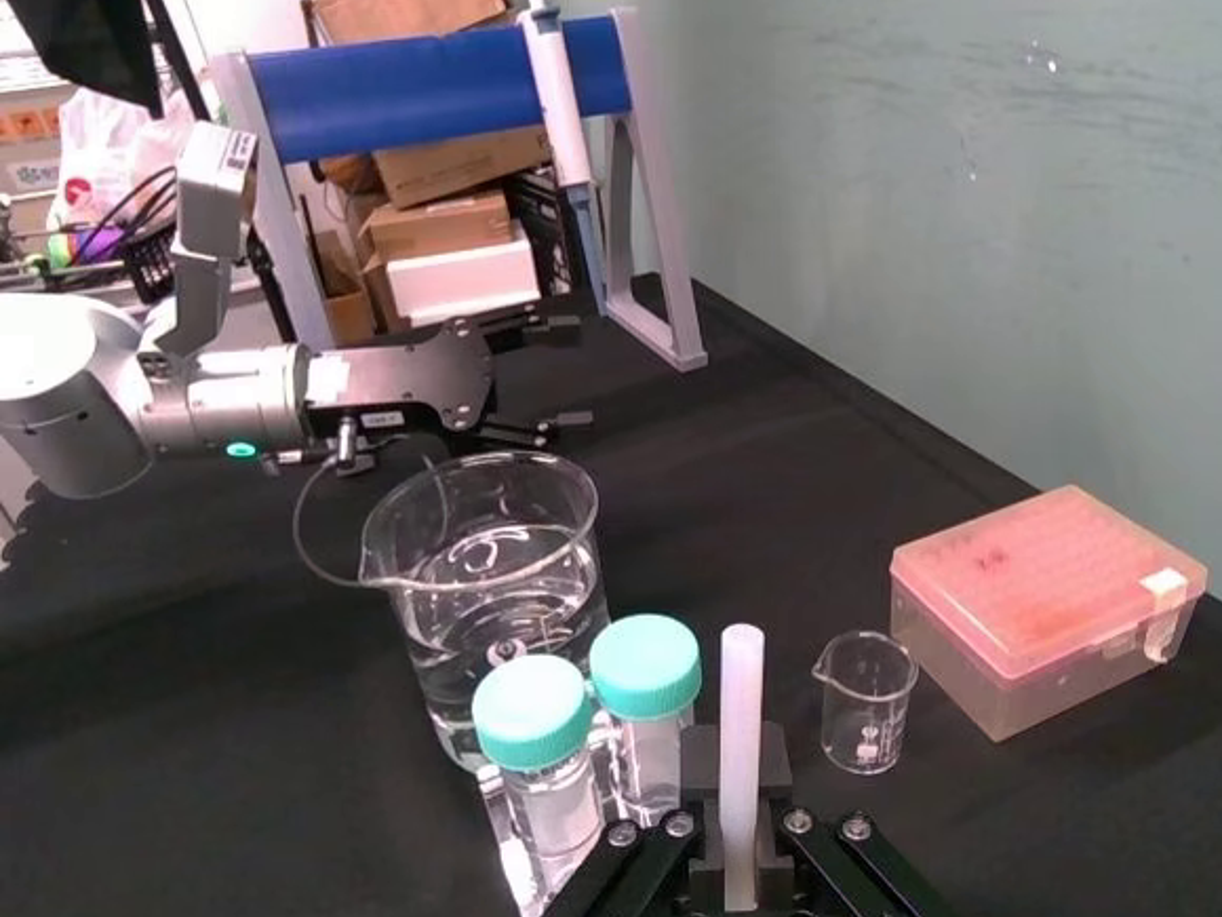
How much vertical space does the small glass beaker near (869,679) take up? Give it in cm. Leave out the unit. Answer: 5.0
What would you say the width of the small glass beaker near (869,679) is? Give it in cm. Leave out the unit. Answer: 3.3
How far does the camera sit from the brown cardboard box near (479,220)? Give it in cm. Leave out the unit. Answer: 180.3
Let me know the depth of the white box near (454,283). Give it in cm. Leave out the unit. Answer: 178.9
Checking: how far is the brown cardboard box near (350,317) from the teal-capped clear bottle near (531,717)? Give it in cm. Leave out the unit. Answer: 213.3
